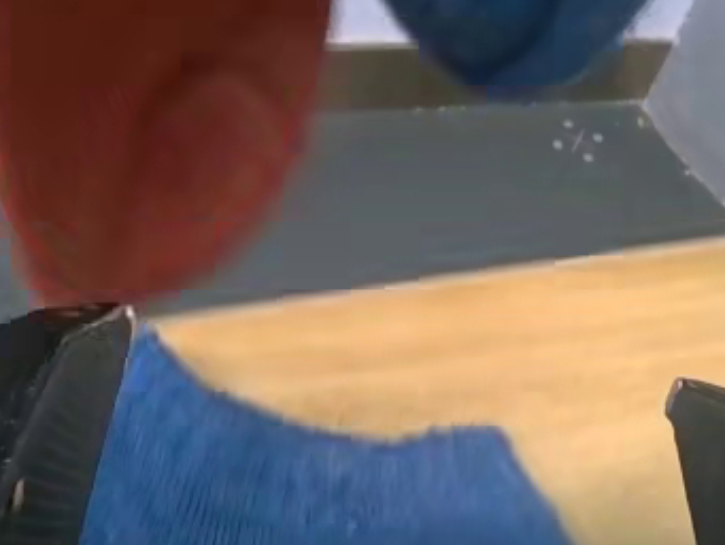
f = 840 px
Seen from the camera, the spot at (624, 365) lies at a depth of 0.204 m.
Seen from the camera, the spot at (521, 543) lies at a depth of 0.164 m.
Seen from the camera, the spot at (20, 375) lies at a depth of 0.073 m.
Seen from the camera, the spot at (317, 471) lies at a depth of 0.165 m.
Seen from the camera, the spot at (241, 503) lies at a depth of 0.157 m.
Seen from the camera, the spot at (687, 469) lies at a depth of 0.105 m.
